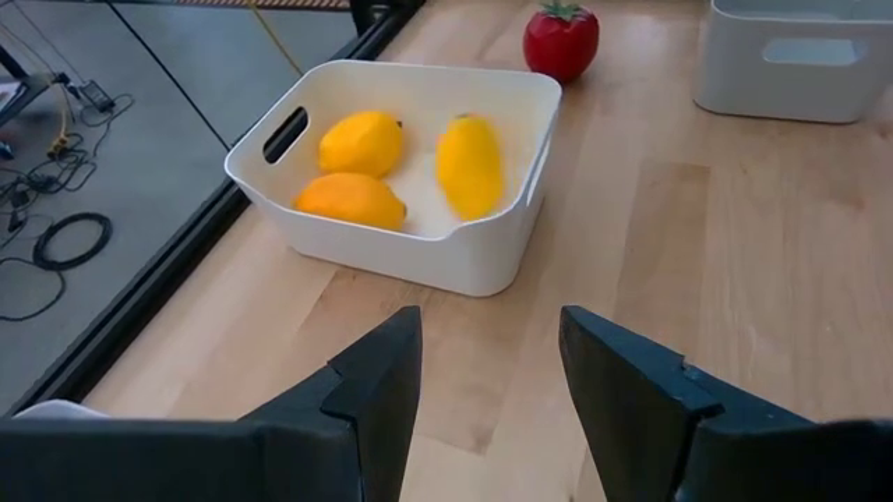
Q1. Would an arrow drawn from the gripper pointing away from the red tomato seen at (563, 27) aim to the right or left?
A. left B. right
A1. A.

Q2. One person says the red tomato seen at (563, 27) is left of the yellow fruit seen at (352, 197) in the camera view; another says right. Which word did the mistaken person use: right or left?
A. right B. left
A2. B.

